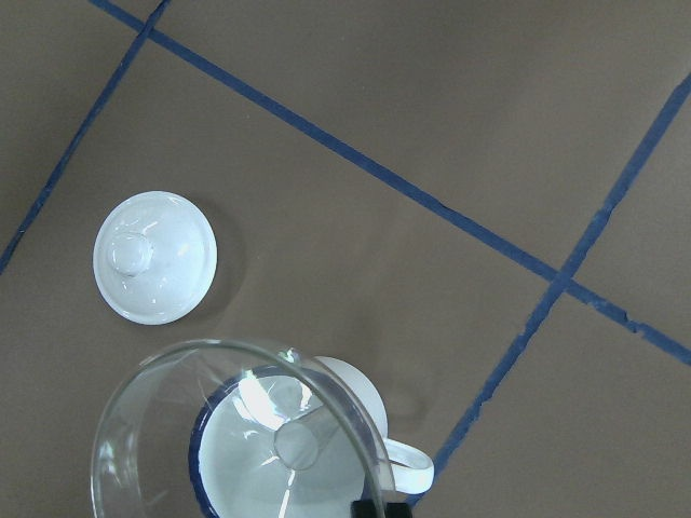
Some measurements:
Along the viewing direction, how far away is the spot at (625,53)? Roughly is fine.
~0.35 metres

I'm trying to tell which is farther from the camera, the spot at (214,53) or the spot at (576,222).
The spot at (214,53)

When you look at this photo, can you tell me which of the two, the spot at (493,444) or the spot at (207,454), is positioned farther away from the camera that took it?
The spot at (493,444)

